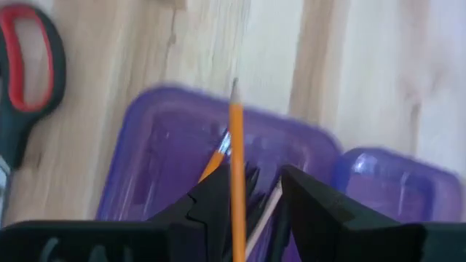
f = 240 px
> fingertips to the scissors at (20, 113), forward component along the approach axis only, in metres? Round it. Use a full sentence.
The approach-axis offset between the TCP and the scissors at (20, 113) is 0.04 metres.
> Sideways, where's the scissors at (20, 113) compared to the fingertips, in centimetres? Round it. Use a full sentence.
Relative to the jaws, the side-to-side position of the scissors at (20, 113) is 14 centimetres to the left.
